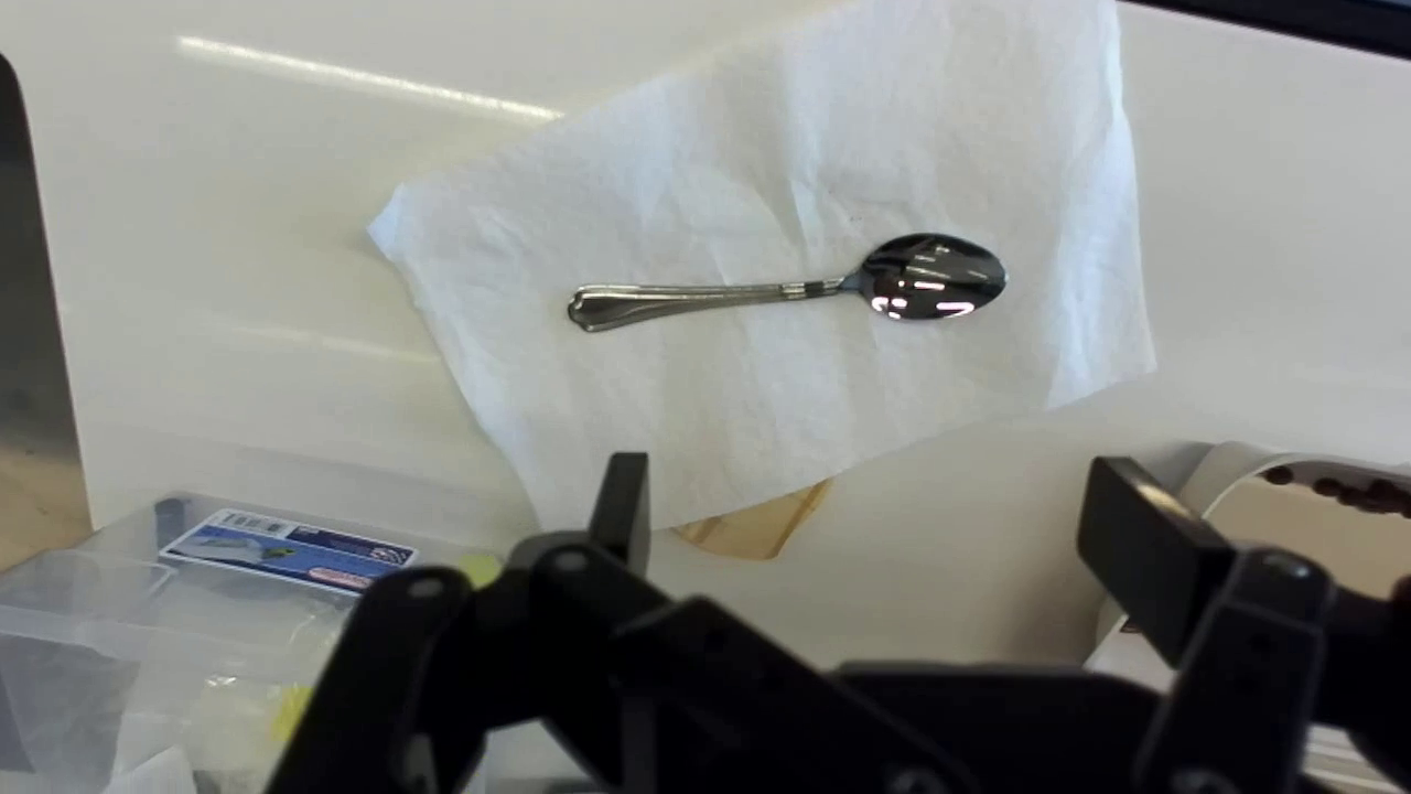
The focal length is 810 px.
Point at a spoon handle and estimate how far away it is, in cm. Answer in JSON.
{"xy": [610, 304], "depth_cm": 32.9}
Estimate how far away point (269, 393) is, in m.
0.351
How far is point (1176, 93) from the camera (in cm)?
29.1
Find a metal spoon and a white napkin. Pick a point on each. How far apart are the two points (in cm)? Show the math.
Metal spoon: at (928, 277), depth ≈ 30.5 cm
White napkin: at (918, 114), depth ≈ 29.5 cm
Offset across the image ≈ 5.8 cm
Depth offset = 30.5 - 29.5 = 1.0 cm
Distance = √(offset across the image² + depth offset²) = √(5.8² + 1.0²) = 5.9 cm
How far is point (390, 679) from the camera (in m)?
0.090
